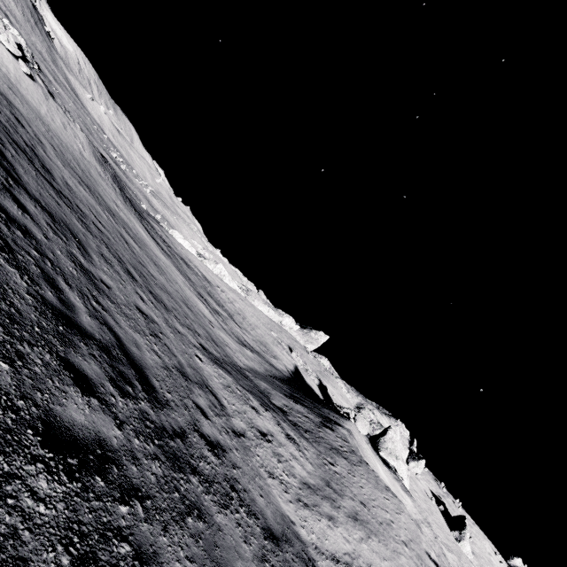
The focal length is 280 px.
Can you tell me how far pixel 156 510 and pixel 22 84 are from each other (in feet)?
65.9

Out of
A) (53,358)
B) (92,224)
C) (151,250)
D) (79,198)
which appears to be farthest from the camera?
(151,250)

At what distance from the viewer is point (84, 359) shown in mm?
3900

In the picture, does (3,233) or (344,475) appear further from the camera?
(344,475)

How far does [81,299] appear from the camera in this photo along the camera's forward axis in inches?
203

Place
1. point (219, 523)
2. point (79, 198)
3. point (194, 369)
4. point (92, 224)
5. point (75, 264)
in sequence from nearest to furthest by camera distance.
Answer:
point (219, 523) < point (75, 264) < point (194, 369) < point (92, 224) < point (79, 198)

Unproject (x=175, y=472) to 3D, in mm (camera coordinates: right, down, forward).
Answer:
(-1583, 2781, 4168)

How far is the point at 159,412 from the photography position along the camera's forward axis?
501cm

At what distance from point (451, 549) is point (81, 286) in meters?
45.9

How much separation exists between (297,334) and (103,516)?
5210 centimetres

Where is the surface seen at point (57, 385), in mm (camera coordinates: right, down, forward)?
(-2434, 1100, 3049)

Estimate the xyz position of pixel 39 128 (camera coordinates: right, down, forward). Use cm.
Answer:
(-1044, -665, 1212)

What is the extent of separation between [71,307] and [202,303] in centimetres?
1561

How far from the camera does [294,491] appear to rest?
8.73 meters

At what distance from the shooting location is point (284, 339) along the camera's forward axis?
4175 centimetres

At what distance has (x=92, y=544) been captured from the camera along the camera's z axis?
224cm

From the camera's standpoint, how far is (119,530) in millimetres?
2566

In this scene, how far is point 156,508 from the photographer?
324 cm

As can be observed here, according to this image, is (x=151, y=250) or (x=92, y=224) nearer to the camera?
(x=92, y=224)

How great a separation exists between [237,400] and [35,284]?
25.2ft

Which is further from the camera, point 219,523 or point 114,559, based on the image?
point 219,523

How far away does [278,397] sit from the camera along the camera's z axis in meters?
15.4

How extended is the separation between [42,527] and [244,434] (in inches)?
293
